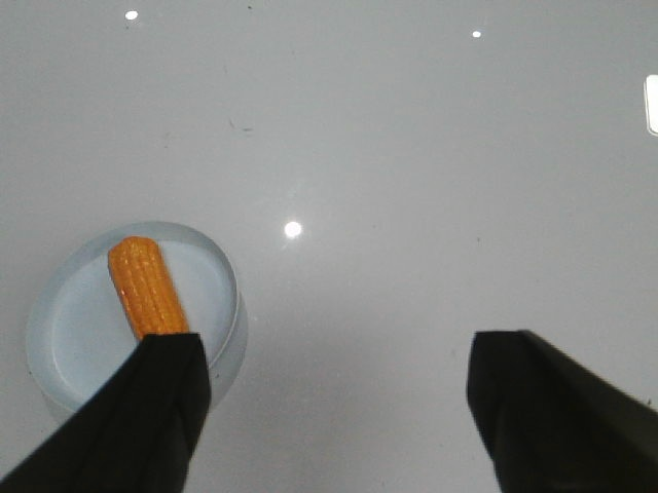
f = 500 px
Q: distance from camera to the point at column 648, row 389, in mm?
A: I'd estimate 403 mm.
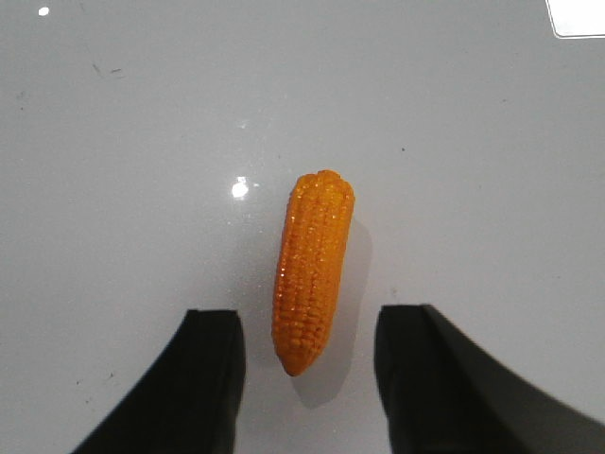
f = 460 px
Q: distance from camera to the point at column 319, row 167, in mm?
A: I'd estimate 373 mm.
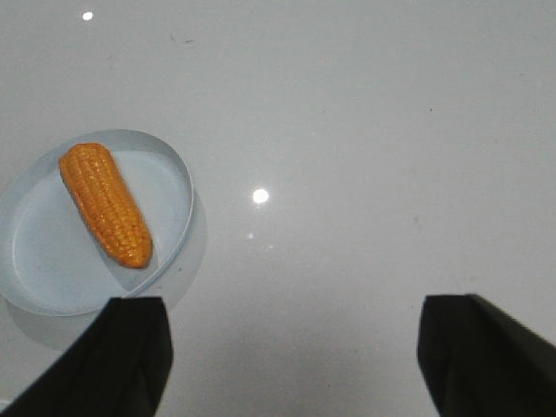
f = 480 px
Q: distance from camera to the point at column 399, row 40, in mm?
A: I'd estimate 496 mm.
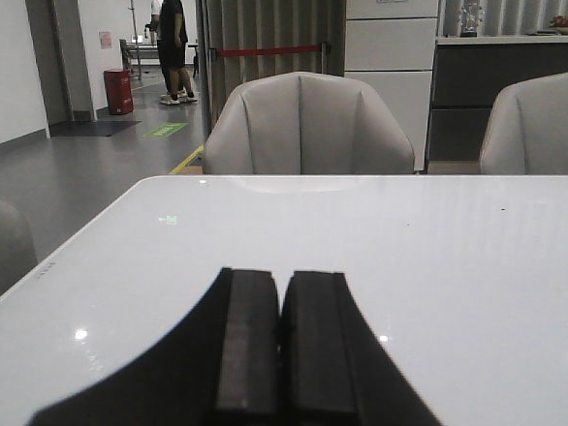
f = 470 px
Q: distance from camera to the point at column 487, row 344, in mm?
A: I'd estimate 425 mm.
